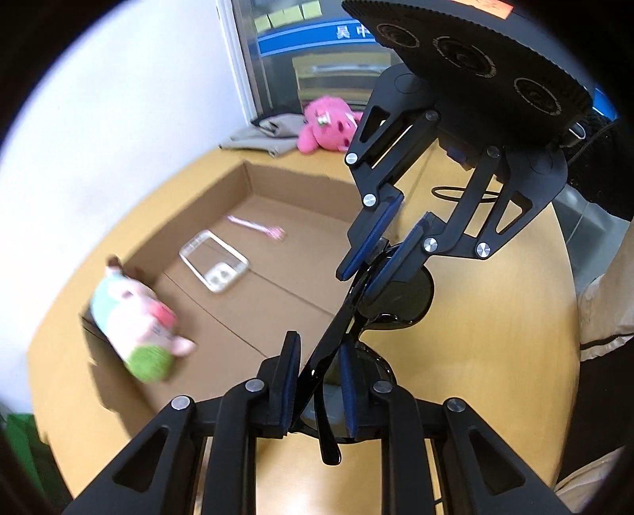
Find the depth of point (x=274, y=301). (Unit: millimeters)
From the viewpoint of this photo, point (x=274, y=301) is 325 mm away.
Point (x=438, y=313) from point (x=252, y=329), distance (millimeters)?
Going straight from point (x=438, y=313) to point (x=252, y=329) covers 242 mm.
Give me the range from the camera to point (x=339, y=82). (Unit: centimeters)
Point (x=339, y=82) sits 69.5 cm from the camera.
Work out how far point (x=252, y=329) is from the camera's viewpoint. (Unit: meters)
Point (x=252, y=329) lies at roughly 0.300 m from the camera.
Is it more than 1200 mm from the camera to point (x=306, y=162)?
No.
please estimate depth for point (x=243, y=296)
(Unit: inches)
The range from the camera to point (x=243, y=296) is 13.2 in.
